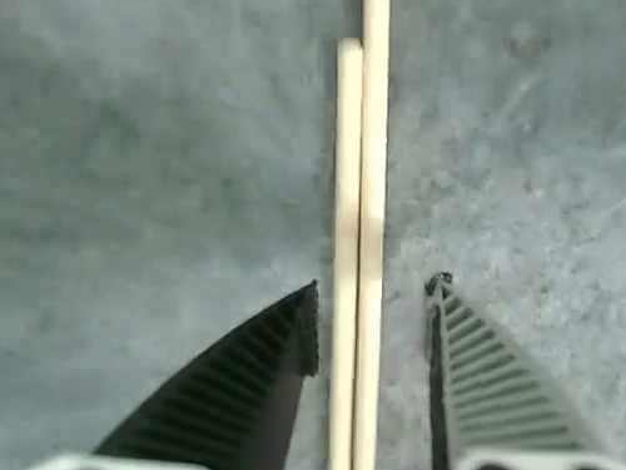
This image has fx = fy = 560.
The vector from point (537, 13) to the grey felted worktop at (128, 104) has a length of 9.8 centimeters.
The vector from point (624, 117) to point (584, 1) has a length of 2.7 centimeters.
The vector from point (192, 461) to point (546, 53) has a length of 10.8 centimeters.
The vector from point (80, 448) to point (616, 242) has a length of 16.3 centimeters.
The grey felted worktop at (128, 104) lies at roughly 14.1 centimeters from the camera.
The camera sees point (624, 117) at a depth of 12.4 centimeters.
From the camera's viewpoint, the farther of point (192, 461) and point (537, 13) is point (537, 13).
